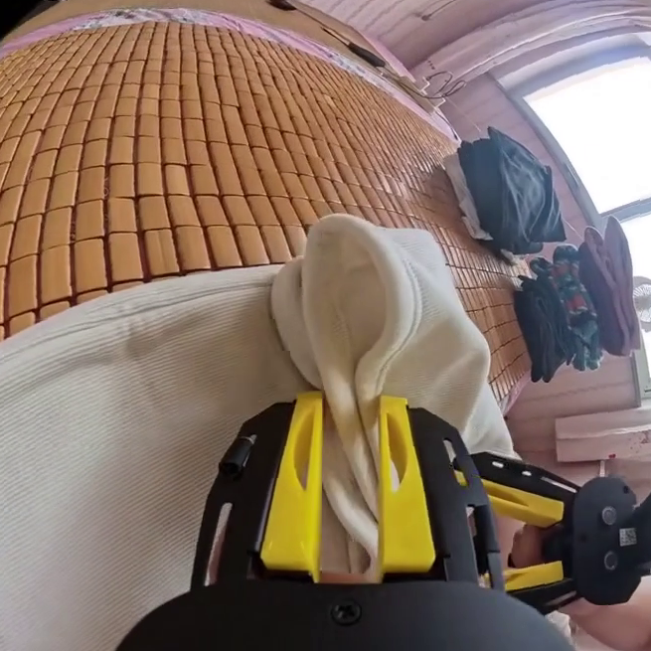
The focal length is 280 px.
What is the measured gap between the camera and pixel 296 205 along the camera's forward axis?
284 mm

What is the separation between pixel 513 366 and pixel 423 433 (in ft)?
1.788

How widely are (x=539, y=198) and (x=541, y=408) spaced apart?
1.419 metres

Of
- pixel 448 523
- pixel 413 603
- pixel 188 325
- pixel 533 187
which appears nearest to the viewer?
pixel 413 603

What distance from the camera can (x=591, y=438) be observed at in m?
0.966

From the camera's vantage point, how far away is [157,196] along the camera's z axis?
0.201 m

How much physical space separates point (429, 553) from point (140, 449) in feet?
0.466

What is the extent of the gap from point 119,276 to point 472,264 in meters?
0.563

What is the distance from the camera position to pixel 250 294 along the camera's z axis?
7.16 inches

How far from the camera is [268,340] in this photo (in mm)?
184

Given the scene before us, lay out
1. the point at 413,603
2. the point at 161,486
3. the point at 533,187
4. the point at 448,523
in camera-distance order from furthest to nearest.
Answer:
the point at 533,187 → the point at 161,486 → the point at 448,523 → the point at 413,603

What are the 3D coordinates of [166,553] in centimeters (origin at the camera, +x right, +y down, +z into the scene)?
(-8.9, 11.0, 10.1)

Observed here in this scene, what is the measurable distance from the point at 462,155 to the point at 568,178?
119.6 centimetres

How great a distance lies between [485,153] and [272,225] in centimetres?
54.2

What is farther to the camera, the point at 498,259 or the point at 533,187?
the point at 498,259

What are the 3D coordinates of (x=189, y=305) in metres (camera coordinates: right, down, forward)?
(-0.078, -0.014, 0.155)

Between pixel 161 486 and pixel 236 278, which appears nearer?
pixel 161 486

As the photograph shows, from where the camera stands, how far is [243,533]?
5.7 cm

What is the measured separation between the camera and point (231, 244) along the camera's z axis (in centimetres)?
22.1

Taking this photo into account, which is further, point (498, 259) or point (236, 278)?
point (498, 259)

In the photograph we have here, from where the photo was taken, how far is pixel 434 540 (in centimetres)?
5.2

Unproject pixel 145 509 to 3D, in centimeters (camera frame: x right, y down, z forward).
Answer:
(-9.7, 8.6, 10.7)

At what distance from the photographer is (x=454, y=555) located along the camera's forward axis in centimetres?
4.7
